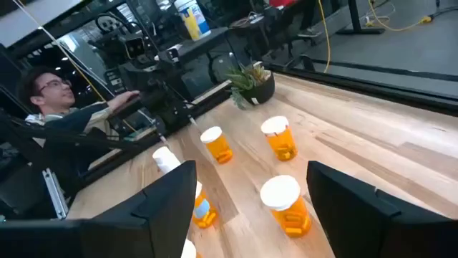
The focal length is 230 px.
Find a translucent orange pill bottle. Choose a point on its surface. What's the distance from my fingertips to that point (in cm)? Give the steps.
Where the fingertips would meet: at (255, 169), depth: about 10.9 cm
Translucent orange pill bottle: at (282, 198), depth: about 25.4 cm
Ahead = object depth - fingertip depth = 25.4 - 10.9 = 14.5 cm
Right of the fingertips: about 4.3 cm
Down from the fingertips: about 5.6 cm
Distance = sqrt(ahead^2 + right^2 + down^2) = sqrt(14.5^2 + 4.3^2 + 5.6^2) = 16.1 cm
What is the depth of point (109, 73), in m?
0.50
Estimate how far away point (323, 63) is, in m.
2.73
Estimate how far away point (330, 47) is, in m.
3.03
